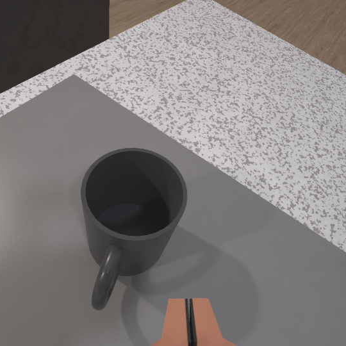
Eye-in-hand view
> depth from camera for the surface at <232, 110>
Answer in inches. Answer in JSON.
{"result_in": 16.2}
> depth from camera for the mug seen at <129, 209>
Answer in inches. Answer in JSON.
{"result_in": 11.2}
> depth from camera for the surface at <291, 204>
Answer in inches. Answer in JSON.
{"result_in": 13.3}
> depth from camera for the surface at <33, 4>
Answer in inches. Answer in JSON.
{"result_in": 23.5}
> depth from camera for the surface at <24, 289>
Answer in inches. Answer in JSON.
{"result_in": 9.2}
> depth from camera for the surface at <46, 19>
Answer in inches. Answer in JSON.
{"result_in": 25.3}
